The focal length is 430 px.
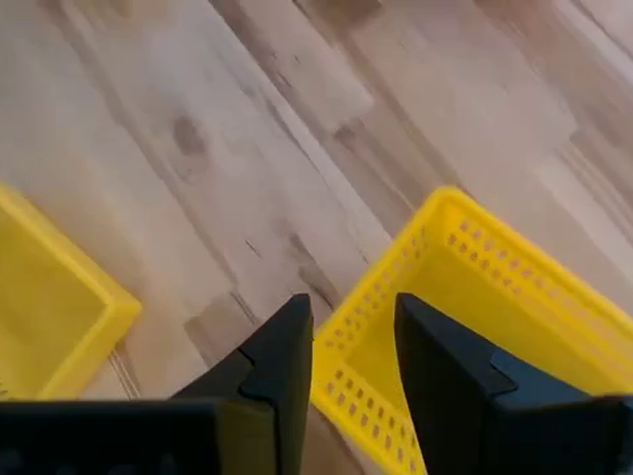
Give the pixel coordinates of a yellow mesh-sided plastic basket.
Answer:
[507,331]

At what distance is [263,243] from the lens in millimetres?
261

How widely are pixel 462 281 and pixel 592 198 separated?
0.088m

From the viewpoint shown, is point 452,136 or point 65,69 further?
point 65,69

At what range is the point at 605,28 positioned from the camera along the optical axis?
257 millimetres

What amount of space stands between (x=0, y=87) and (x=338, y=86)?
246mm

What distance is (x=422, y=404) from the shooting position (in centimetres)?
8.4

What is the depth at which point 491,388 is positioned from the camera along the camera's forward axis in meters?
0.062

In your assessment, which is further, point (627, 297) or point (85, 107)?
point (85, 107)

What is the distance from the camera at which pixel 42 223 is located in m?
0.251

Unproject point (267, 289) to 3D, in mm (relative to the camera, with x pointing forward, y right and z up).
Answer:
(256, -30, -31)

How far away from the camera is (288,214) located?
263 mm

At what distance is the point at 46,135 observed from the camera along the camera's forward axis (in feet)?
0.969

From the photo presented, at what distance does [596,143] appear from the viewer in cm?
24.6

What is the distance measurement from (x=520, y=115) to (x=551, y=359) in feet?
0.462

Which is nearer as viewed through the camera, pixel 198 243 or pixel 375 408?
pixel 375 408

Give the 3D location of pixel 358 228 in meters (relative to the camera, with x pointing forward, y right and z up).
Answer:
(0.255, 0.025, 0.005)

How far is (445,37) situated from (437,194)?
0.134 meters
